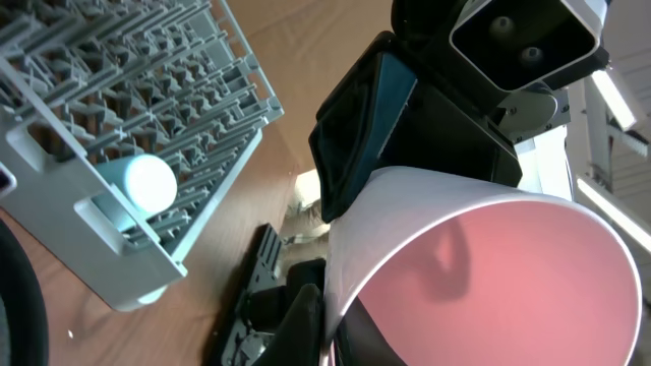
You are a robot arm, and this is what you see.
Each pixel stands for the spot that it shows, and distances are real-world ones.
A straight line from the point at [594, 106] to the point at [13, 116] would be 3997 mm long.
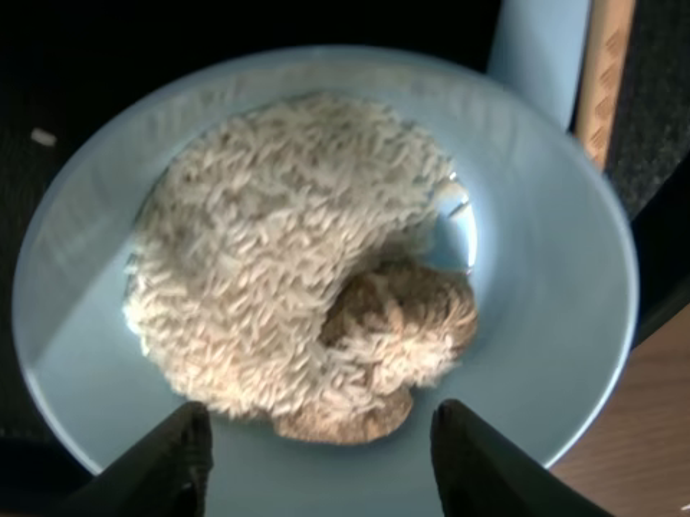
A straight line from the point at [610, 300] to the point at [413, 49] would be 70 mm long.
